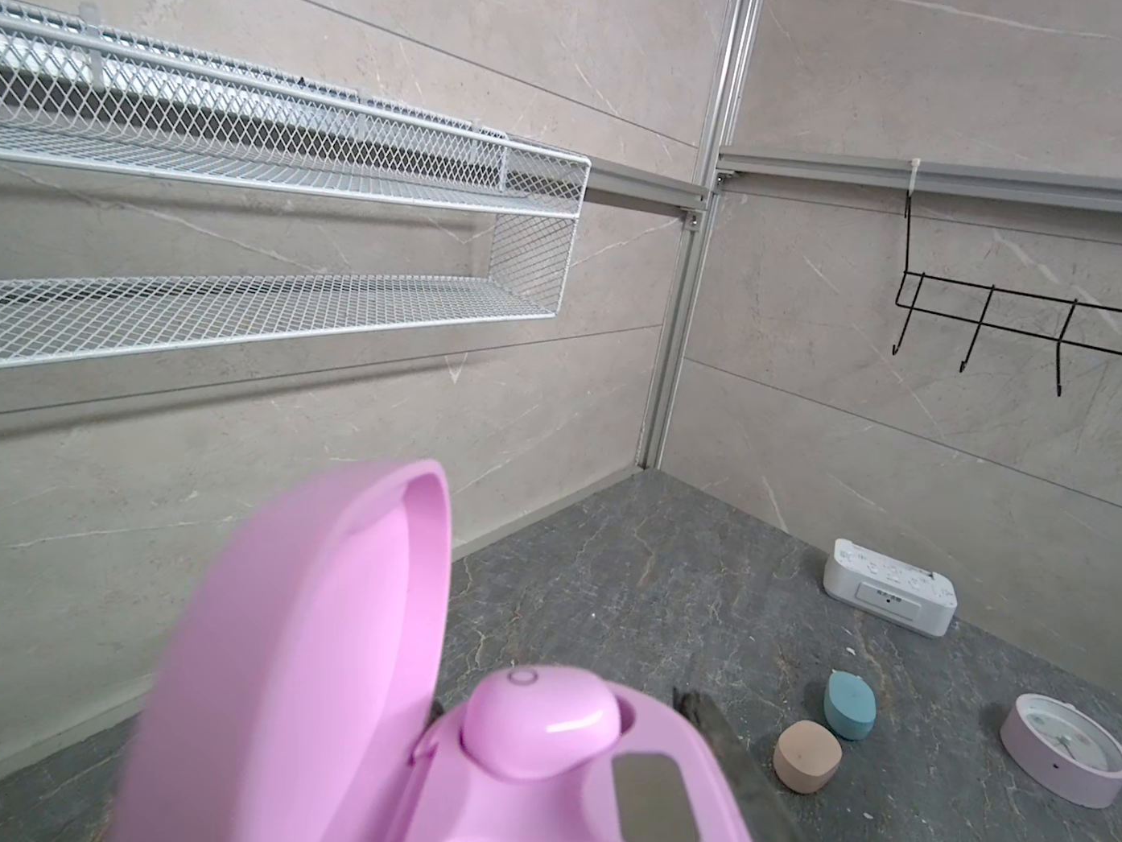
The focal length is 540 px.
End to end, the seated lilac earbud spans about 2.1 cm.
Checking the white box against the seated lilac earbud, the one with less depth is the seated lilac earbud.
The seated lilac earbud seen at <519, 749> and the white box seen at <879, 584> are 71.6 cm apart.
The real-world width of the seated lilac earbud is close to 1.4 cm.
